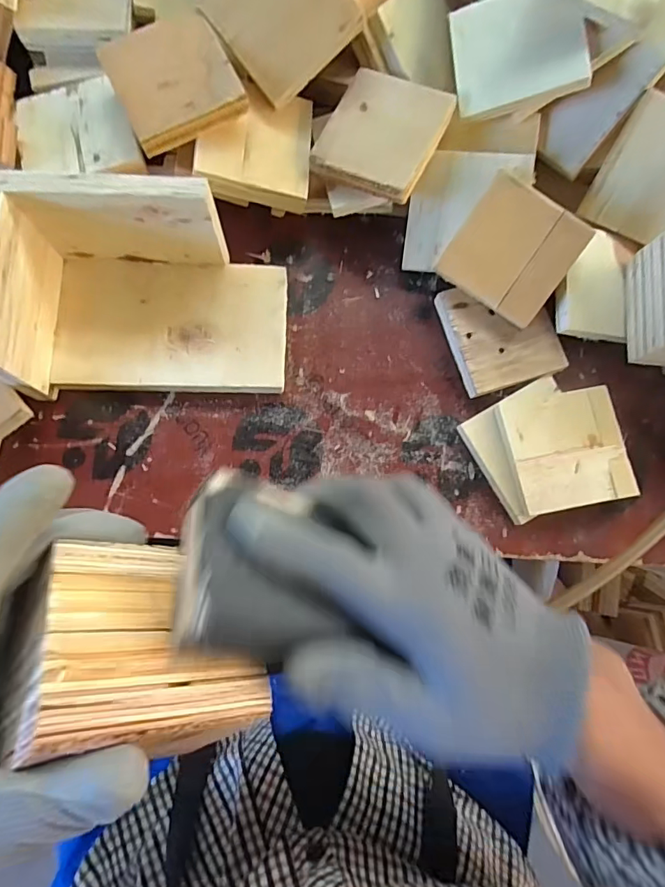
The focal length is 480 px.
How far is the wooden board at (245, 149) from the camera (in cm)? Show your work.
Edge pixels: (253, 84), (253, 204)
Real span ≈ 9.4 cm
Span in the image = 204 − 84 = 120 px
Distance from the camera = focal length × real span ÷ span in the image = 480 × 9.4 ÷ 120 = 37.6 cm
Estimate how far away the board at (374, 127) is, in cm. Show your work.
Edge pixels: (409, 80), (353, 187)
Real span ≈ 9.4 cm
Span in the image = √((409 − 353)² + (187 − 80)²) = 121 px
Distance from the camera = focal length × real span ÷ span in the image = 480 × 9.4 ÷ 121 = 37.3 cm
